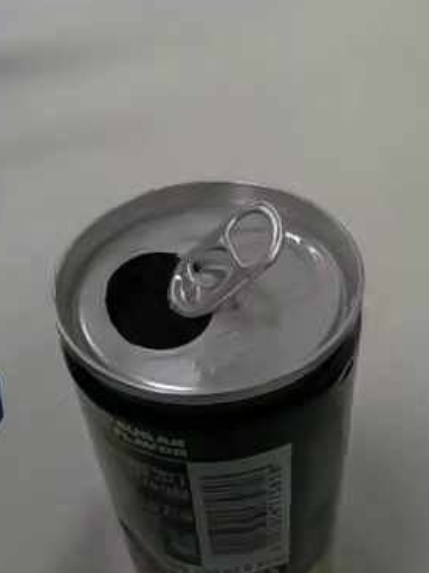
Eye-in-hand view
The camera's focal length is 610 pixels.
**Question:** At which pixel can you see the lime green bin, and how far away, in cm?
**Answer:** I can't spot any lime green bin.

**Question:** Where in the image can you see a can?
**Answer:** (214, 440)

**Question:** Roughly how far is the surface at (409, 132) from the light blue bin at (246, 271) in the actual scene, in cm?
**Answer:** I'd need a view that shows the light blue bin, and this one doesn't.

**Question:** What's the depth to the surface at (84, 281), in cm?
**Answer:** 10.5 centimeters

